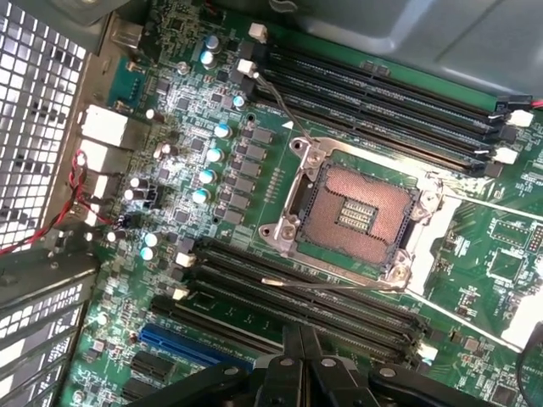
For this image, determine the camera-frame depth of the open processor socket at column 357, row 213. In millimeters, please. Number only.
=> 202
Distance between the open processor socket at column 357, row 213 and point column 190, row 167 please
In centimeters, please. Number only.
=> 10.7
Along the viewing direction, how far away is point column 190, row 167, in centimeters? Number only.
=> 21.0
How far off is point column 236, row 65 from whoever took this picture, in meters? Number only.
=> 0.194
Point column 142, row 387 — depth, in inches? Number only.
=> 8.6
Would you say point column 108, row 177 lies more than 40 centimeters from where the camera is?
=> no
